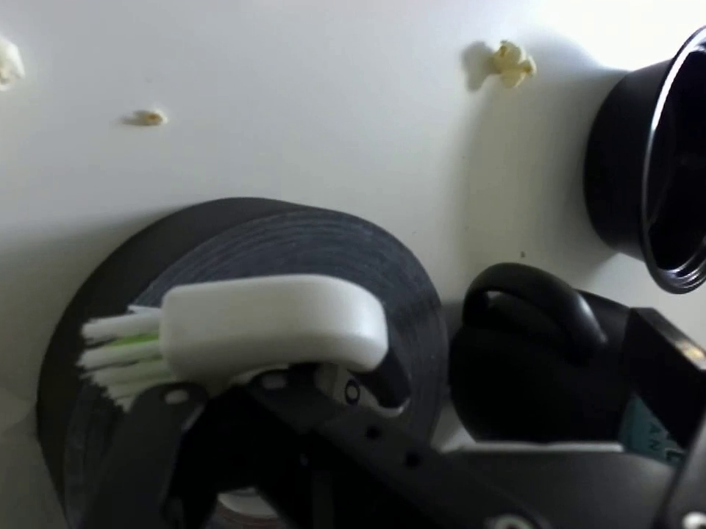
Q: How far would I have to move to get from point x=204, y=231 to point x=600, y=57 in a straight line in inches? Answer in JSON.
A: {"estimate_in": 11.8}
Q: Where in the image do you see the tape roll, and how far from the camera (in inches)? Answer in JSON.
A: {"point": [371, 250], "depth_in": 8.1}
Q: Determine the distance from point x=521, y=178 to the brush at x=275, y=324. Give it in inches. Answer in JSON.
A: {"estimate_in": 9.6}
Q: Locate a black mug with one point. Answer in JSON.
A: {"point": [540, 353]}
